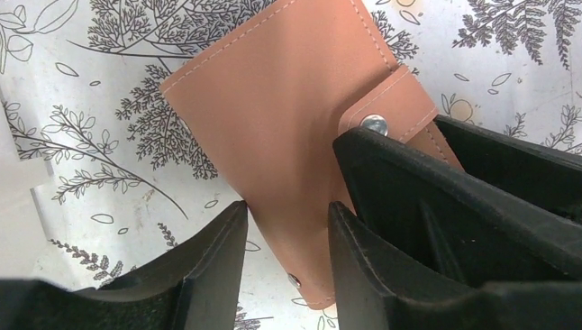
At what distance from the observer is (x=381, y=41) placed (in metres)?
0.133

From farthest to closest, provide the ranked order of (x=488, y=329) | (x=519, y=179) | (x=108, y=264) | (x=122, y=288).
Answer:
(x=108, y=264), (x=519, y=179), (x=122, y=288), (x=488, y=329)

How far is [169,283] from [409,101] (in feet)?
0.327

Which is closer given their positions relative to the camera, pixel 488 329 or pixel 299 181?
pixel 488 329

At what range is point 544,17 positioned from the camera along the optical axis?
0.525 ft

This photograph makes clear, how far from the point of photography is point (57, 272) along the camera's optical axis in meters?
0.158

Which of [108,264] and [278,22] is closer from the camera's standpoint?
[278,22]

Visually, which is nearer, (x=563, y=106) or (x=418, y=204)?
(x=418, y=204)

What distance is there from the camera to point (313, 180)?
0.465 ft

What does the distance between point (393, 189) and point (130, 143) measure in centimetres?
10.2

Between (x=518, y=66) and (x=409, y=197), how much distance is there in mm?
95

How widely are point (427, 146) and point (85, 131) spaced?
13.1 centimetres

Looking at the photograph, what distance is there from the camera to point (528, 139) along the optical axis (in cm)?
16.8

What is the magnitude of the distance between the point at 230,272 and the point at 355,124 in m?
0.063

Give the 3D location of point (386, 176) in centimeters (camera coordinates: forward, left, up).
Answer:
(11.7, -2.9, -0.3)

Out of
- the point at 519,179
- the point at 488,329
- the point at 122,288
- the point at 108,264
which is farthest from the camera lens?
the point at 108,264

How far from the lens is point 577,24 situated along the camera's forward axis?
0.531 feet

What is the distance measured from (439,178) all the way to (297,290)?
0.080m

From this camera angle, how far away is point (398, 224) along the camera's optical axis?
4.62 inches

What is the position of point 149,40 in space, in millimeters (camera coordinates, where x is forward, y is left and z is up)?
(148, 54, 48)

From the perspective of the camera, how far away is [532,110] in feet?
0.545

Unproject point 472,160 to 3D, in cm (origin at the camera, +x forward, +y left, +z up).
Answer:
(14.2, -6.7, 0.2)

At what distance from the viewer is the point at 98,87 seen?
0.488 ft
